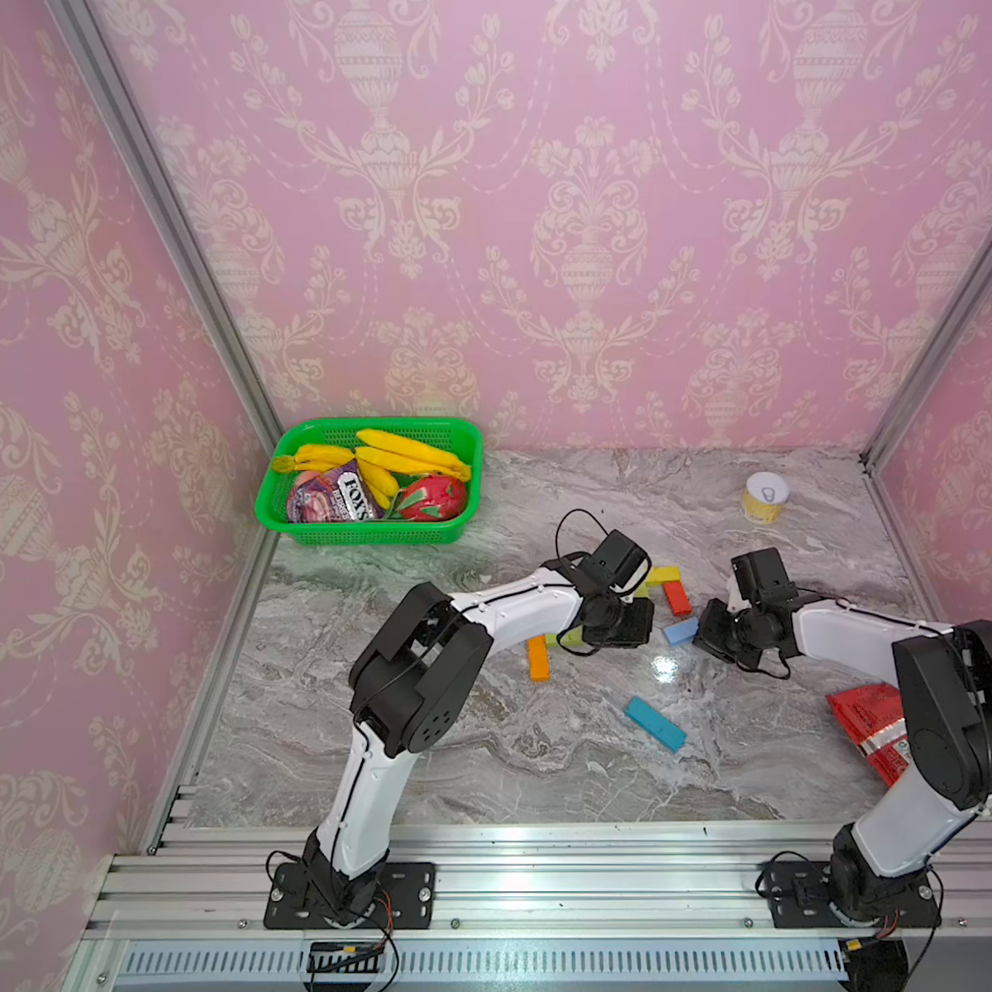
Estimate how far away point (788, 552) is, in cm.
108.9
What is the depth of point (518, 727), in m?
0.89
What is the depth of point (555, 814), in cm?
81.7
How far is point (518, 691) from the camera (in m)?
0.93
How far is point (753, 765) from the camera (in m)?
0.86
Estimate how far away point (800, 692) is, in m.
0.92
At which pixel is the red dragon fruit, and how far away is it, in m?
(429, 498), 1.052 m
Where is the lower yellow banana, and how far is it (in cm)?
(382, 488), 111.3 cm
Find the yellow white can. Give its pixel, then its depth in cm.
(765, 492), 109.9 cm
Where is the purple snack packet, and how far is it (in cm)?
(342, 496), 107.5 cm
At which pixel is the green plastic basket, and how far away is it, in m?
(274, 499), 1.072 m
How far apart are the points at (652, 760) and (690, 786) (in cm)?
5.9
